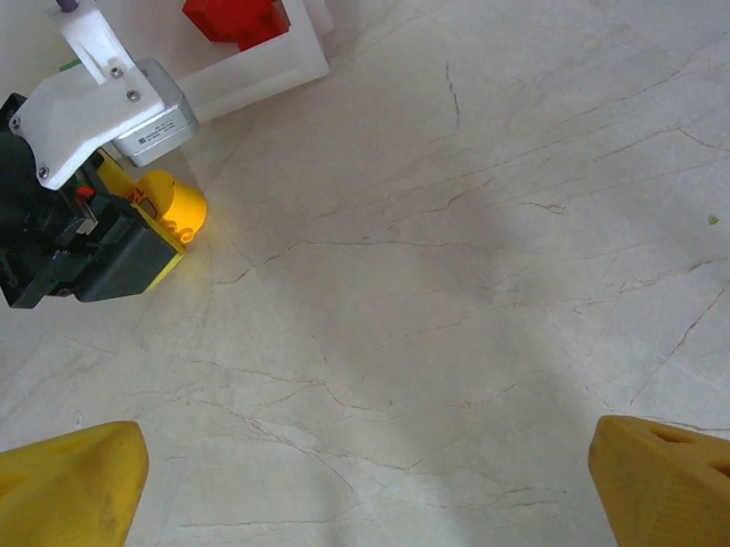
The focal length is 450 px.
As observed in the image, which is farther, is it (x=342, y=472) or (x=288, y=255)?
(x=288, y=255)

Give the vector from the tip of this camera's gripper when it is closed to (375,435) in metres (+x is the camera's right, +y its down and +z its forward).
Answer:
(0.007, 0.047, 0.136)

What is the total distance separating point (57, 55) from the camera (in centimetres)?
40.1

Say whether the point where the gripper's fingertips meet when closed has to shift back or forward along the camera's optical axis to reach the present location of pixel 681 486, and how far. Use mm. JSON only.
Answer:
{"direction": "back", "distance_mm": 24}

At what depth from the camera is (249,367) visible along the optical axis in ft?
0.876

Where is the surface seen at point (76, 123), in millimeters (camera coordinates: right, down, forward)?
(-132, -71, 207)

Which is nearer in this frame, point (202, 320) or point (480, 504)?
point (480, 504)

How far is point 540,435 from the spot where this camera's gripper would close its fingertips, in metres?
0.140

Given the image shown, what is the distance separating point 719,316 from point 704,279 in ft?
0.053

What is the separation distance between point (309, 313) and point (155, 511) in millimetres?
153

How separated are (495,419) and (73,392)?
29.0 cm

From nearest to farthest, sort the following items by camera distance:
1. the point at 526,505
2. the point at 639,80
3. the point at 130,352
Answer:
the point at 526,505
the point at 639,80
the point at 130,352

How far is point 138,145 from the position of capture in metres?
0.230

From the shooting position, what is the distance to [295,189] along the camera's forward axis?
285 millimetres

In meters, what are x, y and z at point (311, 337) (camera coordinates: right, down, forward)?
(-0.027, 0.036, 0.256)

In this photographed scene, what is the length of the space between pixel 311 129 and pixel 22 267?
178mm

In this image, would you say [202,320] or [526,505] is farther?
[202,320]

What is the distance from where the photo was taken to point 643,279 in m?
0.200

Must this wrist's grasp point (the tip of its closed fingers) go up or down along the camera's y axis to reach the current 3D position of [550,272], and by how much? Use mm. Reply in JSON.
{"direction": "up", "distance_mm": 36}

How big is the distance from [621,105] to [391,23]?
0.492ft

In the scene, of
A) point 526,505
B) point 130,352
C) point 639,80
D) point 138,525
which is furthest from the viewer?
point 130,352

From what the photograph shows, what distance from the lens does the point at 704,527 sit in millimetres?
65

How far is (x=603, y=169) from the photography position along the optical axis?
218mm

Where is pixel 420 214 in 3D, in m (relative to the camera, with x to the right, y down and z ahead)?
(0.034, -0.033, 0.249)

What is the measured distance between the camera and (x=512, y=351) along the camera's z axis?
0.214 meters

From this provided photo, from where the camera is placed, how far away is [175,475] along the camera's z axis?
0.883ft
